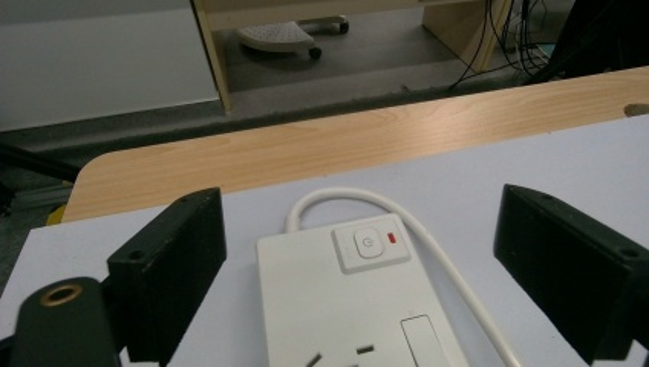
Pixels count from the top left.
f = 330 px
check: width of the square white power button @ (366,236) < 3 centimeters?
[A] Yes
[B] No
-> [A] Yes
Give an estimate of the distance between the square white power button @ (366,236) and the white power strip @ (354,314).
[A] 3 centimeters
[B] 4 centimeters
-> [B] 4 centimeters
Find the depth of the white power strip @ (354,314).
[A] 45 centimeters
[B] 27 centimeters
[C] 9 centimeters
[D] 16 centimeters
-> [D] 16 centimeters
